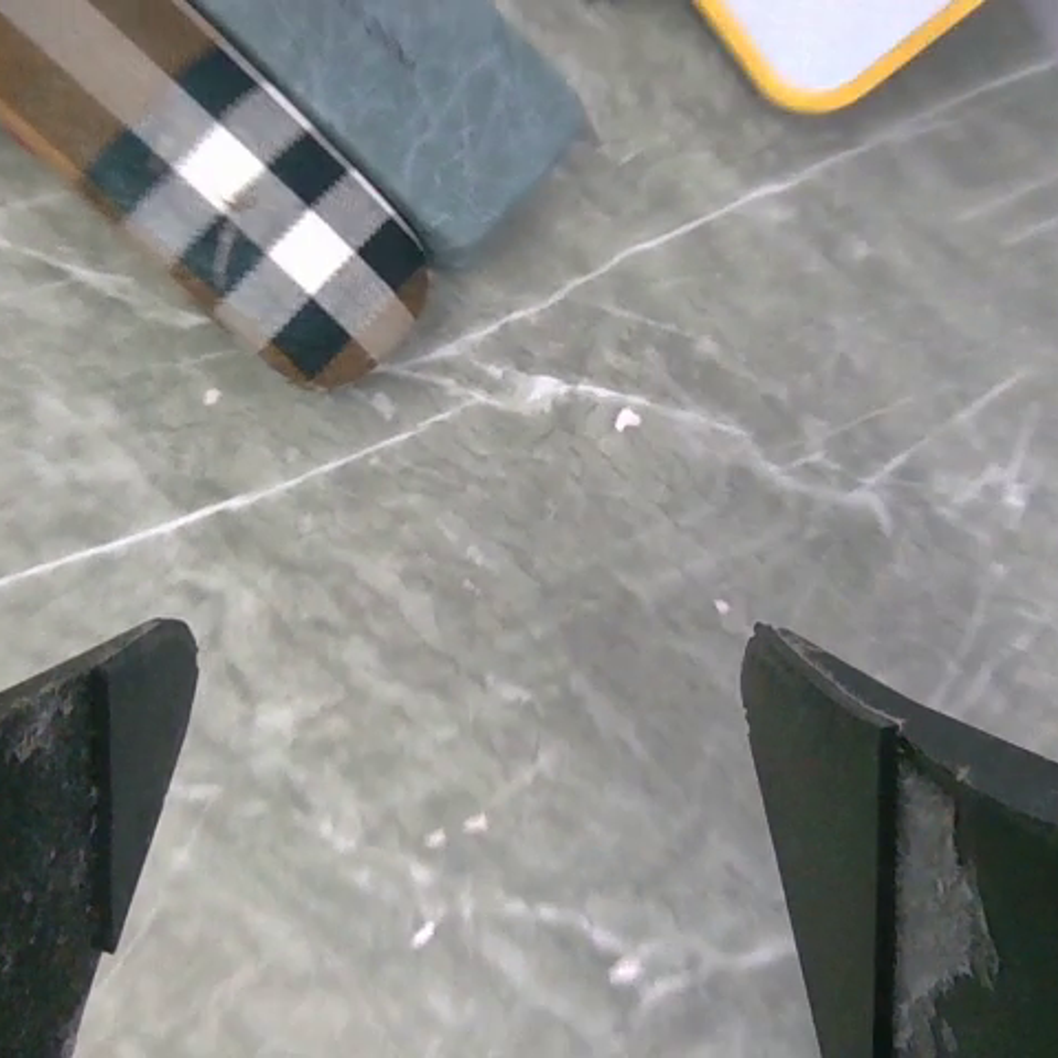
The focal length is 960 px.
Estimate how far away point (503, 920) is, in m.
0.325
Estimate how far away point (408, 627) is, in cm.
31.7
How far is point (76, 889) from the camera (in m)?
0.108
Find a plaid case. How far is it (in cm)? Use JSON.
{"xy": [106, 78], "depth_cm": 26.1}
